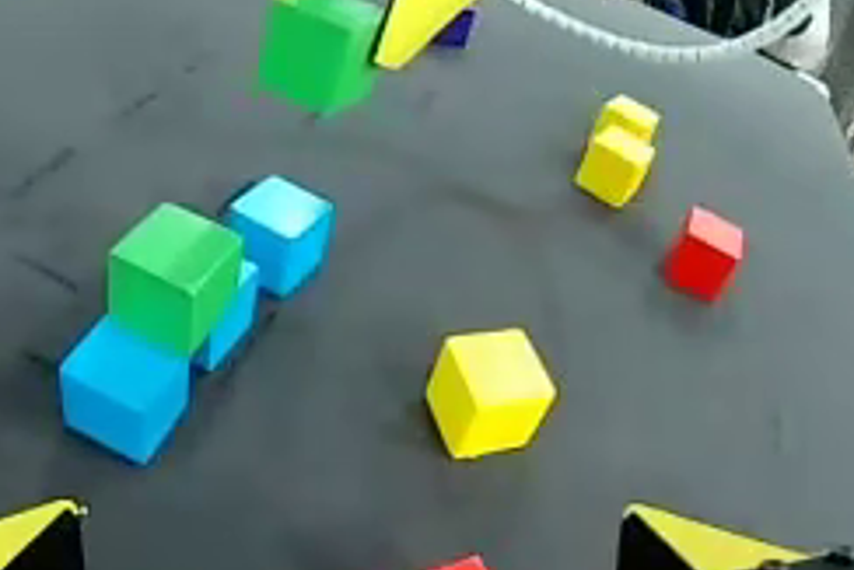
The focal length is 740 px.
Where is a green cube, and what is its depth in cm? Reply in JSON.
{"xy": [169, 274], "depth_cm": 20.6}
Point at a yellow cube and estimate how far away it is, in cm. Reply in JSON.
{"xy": [491, 389], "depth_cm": 23.1}
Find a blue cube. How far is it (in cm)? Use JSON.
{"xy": [124, 389], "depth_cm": 20.6}
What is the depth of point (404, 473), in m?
0.236
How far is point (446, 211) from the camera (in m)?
0.355
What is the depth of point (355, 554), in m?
0.209
